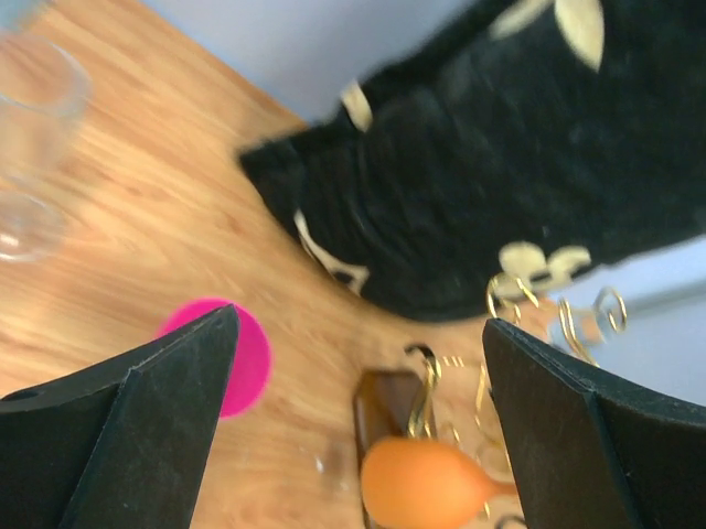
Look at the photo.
### Could you estimate how far the spot at pixel [67, 481] is from the camera in m? Digits only.
0.066

### Of the two, the spot at pixel [539, 283] and the spot at pixel [494, 386], which one is farther back?
spot at pixel [539, 283]

### Could you estimate how far the spot at pixel [680, 66] is from the camera in m? Digits only.
0.299

### Report the depth value at the spot at pixel [431, 107]. (in m) Digits only.
0.413

### What distance separates the spot at pixel [494, 386] from the spot at pixel [431, 107] in m? Digits only.
0.340

